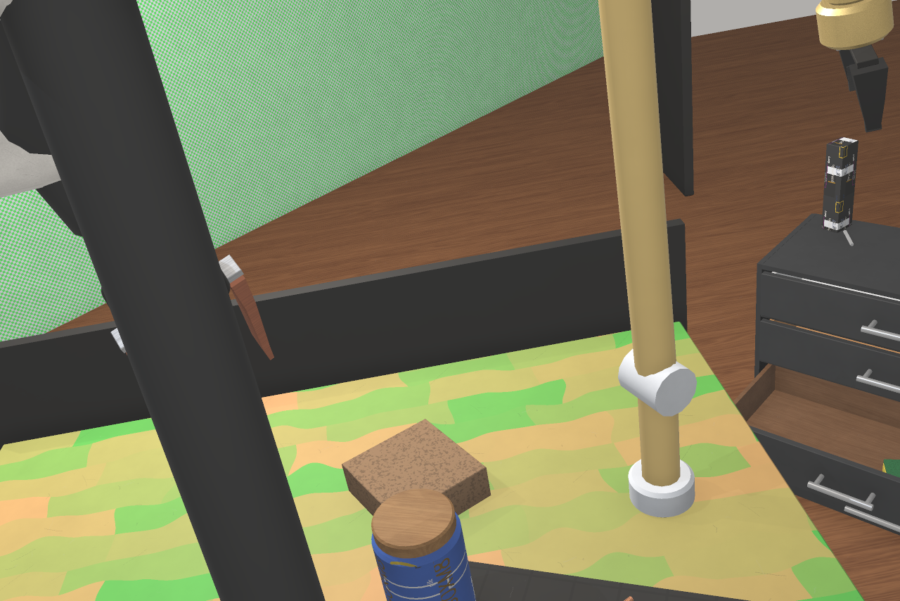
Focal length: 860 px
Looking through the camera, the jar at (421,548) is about 30.1 inches away.
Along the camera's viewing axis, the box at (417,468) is 39.8 inches out.
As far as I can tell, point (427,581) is 30.7 inches from the camera.
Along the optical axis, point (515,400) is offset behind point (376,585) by 9.8 inches.
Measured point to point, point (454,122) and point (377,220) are 40.7 inches apart.
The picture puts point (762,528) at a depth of 35.8 inches.
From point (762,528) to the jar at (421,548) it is 15.1 inches.
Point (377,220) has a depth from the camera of 133.1 inches.
